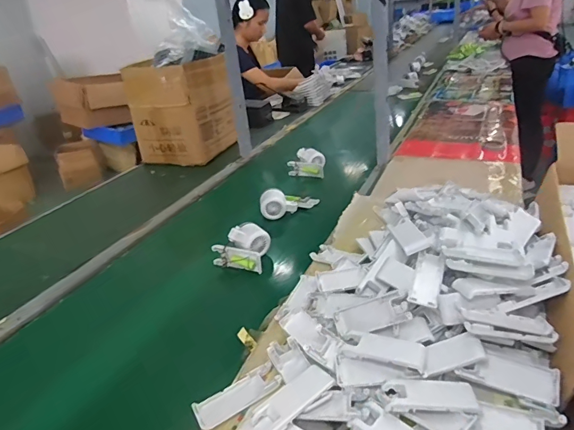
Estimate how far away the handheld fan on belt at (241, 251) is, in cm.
79.6
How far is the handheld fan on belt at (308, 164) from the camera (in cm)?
116.3
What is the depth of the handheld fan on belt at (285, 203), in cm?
96.7
